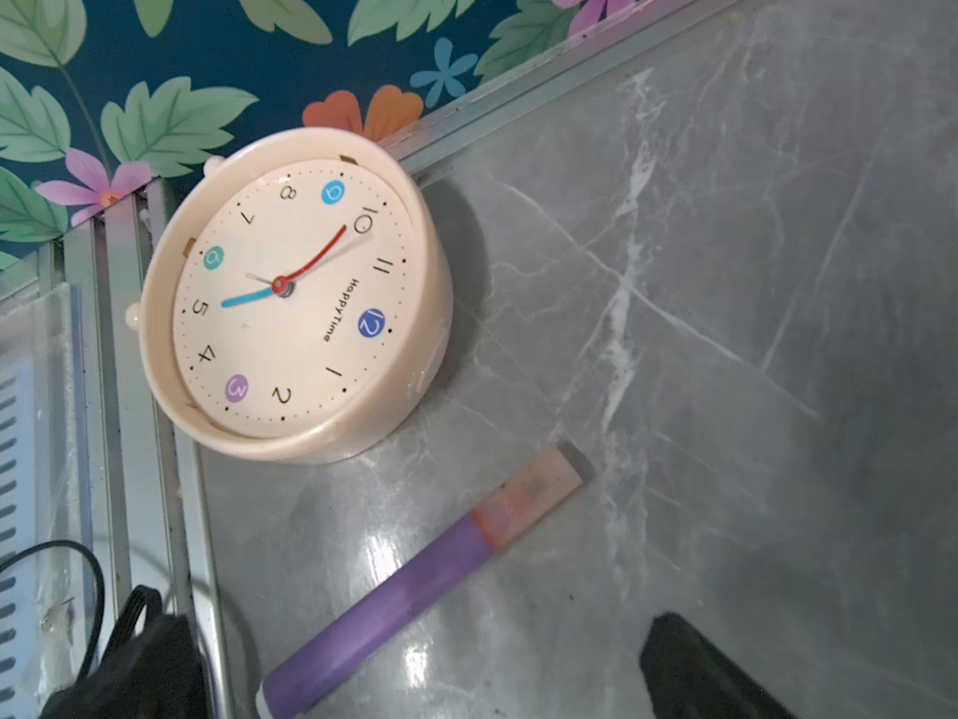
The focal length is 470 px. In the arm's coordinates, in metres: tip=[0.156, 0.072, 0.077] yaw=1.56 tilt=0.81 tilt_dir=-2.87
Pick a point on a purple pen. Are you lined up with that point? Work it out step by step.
Purple pen: at (415, 588)
Spot straight below the gripper: (477, 596)
Offset right in the picture ~ -0.022 m
Offset up in the picture ~ 0.003 m
Picture right, in the arm's axes = (cos(yaw), sin(yaw)) = (cos(1.56), sin(1.56)) = (0.011, 1.000)
Picture up, in the arm's axes = (-sin(yaw), cos(yaw)) = (-1.000, 0.011)
Move = offset right * picture right + offset up * picture up = -0.022 * (0.011, 1.000) + 0.003 * (-1.000, 0.011) = (-0.003, -0.022) m
Target = tip + move = (0.156, 0.072) + (-0.003, -0.022) = (0.153, 0.050) m
Length of the move = sqrt((-0.003)**2 + (-0.022)**2) = 0.022 m
Lined up (within 0.02 m)? 0.022 >= 0.02, so no
